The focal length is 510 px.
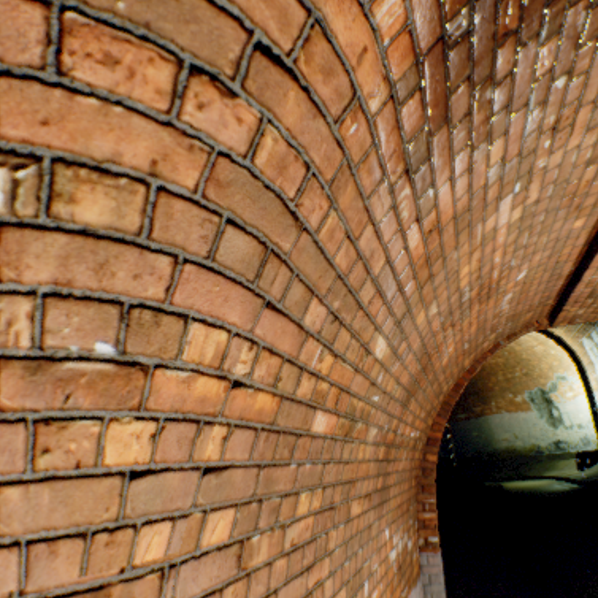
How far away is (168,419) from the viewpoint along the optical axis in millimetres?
936

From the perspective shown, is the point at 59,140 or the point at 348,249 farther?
the point at 348,249

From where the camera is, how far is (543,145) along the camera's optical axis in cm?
208

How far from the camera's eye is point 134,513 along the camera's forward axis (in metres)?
0.90

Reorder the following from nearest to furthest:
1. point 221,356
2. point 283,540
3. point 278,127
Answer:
point 278,127 < point 221,356 < point 283,540

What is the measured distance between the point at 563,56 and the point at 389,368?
4.91ft

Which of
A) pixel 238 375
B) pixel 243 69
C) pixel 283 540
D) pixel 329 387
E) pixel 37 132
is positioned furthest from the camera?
pixel 329 387

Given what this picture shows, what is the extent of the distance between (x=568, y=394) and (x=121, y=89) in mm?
17825

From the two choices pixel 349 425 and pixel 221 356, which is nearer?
pixel 221 356

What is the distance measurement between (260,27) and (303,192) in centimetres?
33

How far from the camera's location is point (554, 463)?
15982mm

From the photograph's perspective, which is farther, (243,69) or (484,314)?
(484,314)

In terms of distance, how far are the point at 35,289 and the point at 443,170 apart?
51.1 inches

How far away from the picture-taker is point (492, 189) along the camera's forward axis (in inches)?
83.5

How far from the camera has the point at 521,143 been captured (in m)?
1.95

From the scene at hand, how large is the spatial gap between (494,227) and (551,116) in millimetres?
695

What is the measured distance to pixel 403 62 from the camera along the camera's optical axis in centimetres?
114

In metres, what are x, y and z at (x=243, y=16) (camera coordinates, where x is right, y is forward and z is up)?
(-0.08, 0.82, 0.43)

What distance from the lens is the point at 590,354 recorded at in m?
13.0

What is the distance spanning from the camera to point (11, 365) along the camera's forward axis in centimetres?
78

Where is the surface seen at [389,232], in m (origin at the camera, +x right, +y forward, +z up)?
(0.30, 1.60, 0.21)

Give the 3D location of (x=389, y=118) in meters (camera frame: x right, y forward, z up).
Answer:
(0.22, 1.22, 0.43)

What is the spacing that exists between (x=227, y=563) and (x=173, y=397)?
20.8 inches
